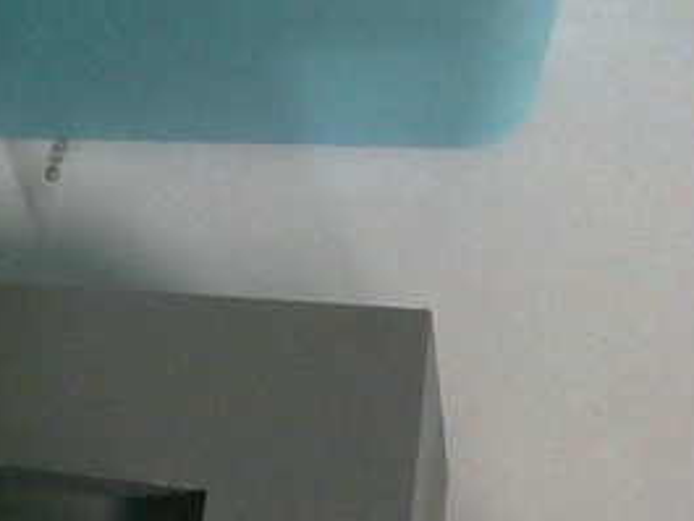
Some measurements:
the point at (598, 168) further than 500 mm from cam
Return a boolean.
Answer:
False
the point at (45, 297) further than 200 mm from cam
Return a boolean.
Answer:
False
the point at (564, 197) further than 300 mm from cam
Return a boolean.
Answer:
False
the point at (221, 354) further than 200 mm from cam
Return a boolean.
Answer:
False
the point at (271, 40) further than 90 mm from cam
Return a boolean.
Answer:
True
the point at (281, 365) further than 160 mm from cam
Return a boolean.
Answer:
False
